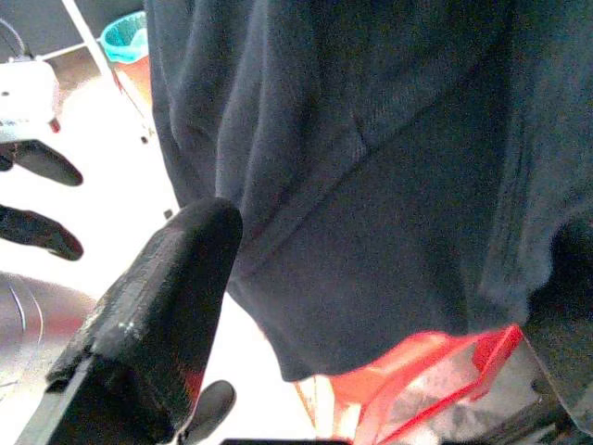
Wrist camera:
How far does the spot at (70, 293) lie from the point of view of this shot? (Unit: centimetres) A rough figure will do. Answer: Roughly 35 centimetres
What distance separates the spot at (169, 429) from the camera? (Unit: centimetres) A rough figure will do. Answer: Roughly 6 centimetres
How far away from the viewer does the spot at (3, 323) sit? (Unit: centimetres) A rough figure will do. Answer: Roughly 28 centimetres
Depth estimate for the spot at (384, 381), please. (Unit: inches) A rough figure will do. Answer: Roughly 13 inches
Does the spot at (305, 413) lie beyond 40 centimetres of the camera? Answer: Yep
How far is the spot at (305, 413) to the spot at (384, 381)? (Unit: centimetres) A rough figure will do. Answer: Roughly 45 centimetres
